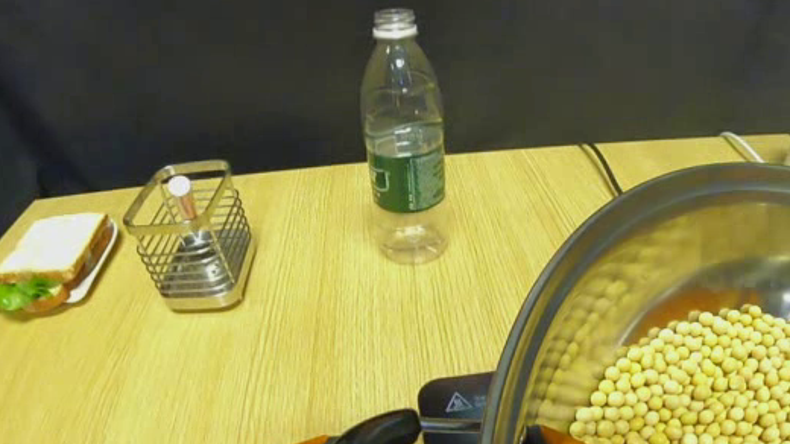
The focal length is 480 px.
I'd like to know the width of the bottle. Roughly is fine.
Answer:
2 inches
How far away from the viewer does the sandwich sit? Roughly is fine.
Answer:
15 inches
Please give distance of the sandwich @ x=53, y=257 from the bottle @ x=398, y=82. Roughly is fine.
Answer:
15 inches
